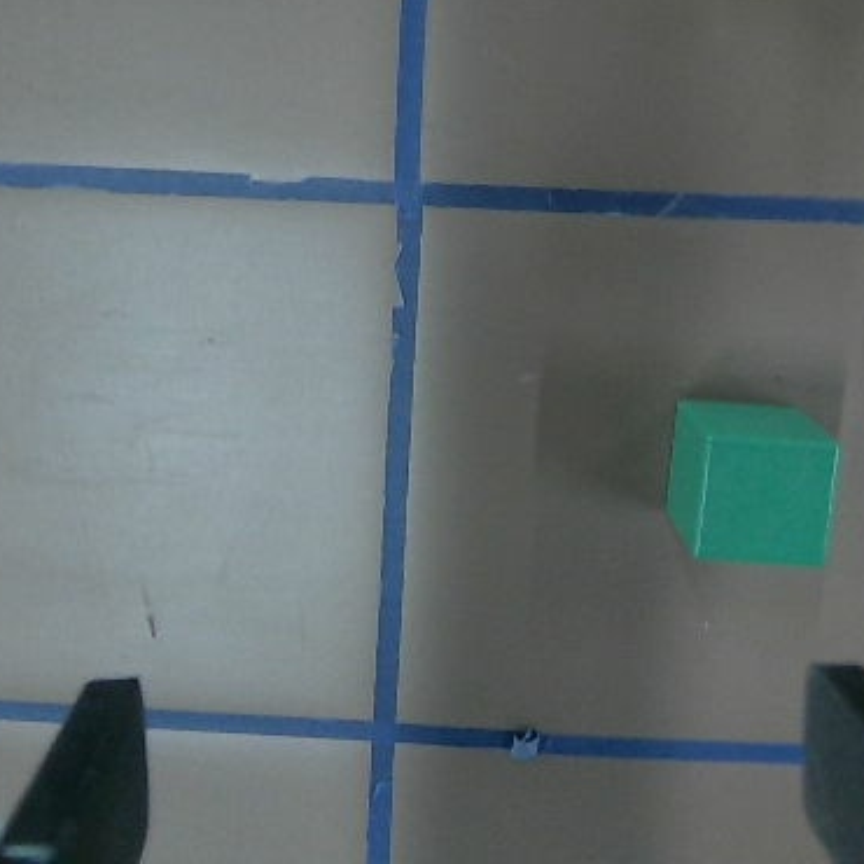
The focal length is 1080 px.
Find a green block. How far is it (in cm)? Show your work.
Pixel: (753, 489)
Opposite edges: (672, 476), (834, 492)
Size in pixels = sqrt((834 - 672)^2 + (492 - 476)^2) = 163 px
Real size ≈ 6.1 cm
Depth = focal length * real size / size in pixels = 1080 * 6.1 / 163 = 40.4 cm
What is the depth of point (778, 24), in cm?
41.0
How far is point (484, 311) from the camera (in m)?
0.437
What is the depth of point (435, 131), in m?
0.424
